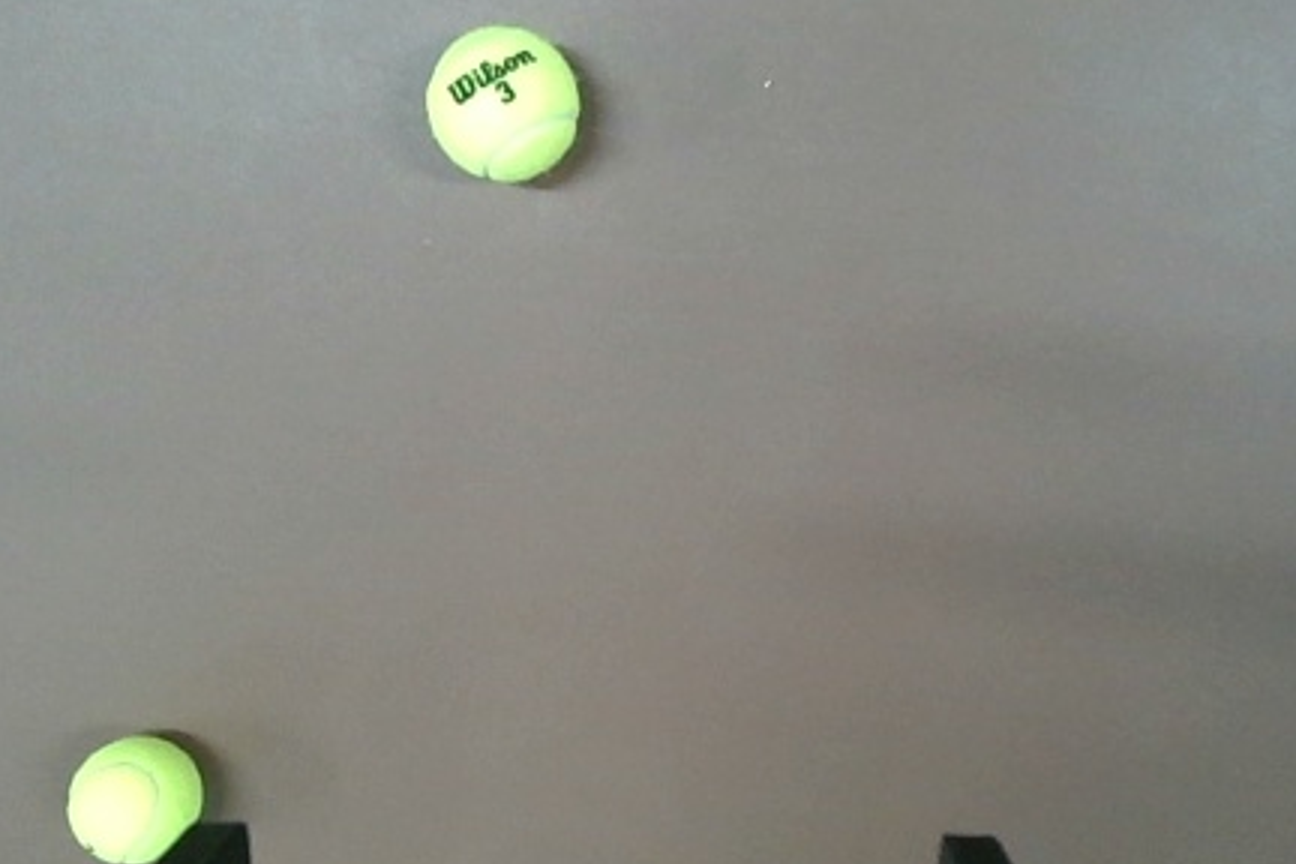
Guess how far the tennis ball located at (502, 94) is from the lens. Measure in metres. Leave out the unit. 0.507
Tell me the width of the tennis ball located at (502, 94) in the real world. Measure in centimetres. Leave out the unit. 6.7
